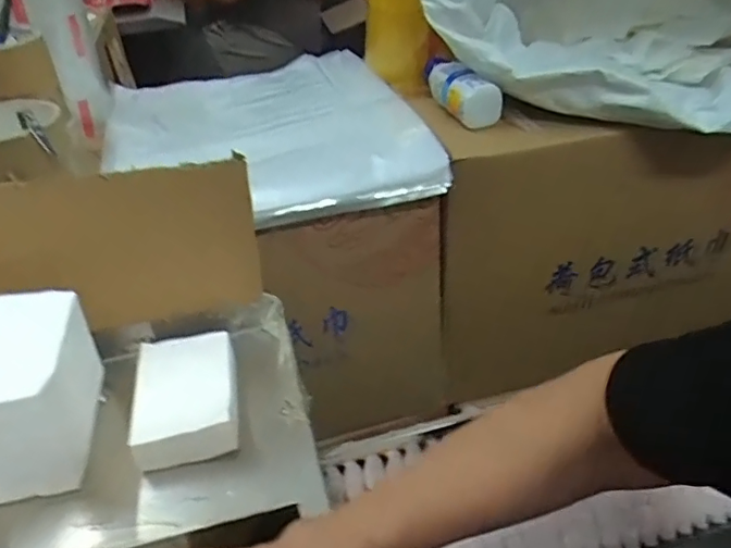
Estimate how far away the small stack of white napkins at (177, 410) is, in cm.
44.8
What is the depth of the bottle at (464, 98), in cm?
70.6
